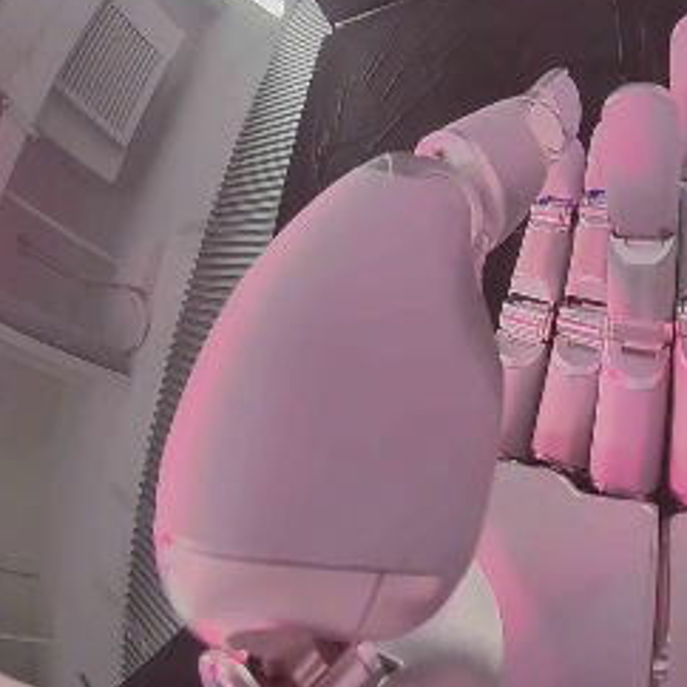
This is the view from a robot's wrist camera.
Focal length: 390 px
From the lens, the spot at pixel (x=149, y=387) is about 177 cm away.
From the lens, the spot at pixel (x=234, y=78) is about 195 cm away.
From the lens, the spot at pixel (x=117, y=126) is about 168 cm away.
From the lens, the spot at pixel (x=146, y=276) is about 180 cm away.
